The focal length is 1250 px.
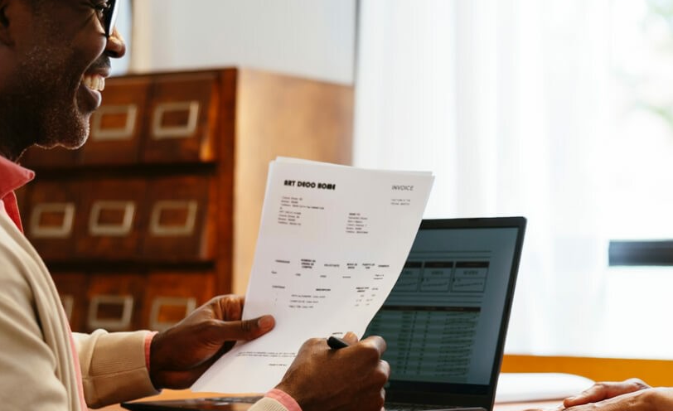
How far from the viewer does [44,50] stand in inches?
53.7

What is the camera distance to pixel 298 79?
3.47 meters

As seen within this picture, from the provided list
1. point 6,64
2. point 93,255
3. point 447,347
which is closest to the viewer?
point 6,64

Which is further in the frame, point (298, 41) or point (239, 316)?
point (298, 41)

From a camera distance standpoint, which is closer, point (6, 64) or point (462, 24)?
point (6, 64)

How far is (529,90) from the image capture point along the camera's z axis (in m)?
3.15

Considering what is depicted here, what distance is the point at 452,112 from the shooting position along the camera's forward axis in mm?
3280

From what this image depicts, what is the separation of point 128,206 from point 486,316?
6.67 ft

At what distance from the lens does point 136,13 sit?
162 inches

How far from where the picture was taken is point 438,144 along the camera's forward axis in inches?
129

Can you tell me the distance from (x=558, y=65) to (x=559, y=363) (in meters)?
0.74

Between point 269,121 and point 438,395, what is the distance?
73.3 inches

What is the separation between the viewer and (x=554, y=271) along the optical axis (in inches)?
120

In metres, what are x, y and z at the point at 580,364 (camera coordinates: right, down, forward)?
(0.58, 0.38, 2.91)

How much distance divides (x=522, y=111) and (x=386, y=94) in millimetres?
406

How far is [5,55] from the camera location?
4.39 feet

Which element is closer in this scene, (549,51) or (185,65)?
(549,51)

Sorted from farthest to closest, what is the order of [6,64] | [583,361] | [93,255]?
[93,255]
[583,361]
[6,64]

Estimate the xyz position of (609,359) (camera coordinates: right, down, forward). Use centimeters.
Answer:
(63, 36, 284)

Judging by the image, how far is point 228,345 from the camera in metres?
1.65

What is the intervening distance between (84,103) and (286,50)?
2428 millimetres

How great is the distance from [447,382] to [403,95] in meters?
1.81

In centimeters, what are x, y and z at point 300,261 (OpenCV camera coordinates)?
(-4, 7, 154)
